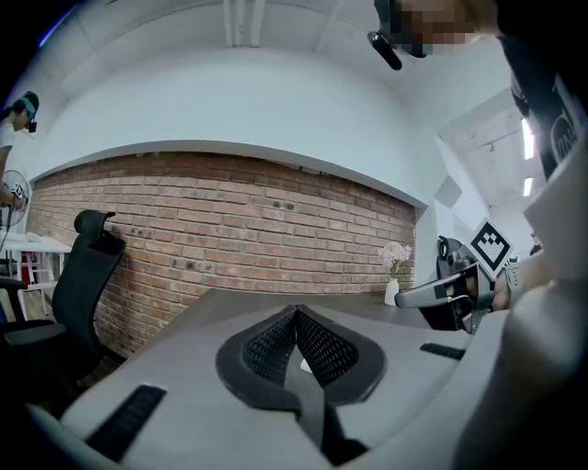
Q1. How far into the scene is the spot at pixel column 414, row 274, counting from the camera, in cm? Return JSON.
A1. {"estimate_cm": 91}

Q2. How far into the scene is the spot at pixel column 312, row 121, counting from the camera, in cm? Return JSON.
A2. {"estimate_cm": 65}

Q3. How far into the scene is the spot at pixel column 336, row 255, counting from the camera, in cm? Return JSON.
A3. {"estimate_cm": 76}

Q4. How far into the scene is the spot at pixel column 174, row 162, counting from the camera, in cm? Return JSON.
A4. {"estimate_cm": 59}

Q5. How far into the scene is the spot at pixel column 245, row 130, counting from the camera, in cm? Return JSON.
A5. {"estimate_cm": 56}

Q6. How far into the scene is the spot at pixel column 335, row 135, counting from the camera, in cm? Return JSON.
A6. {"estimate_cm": 68}

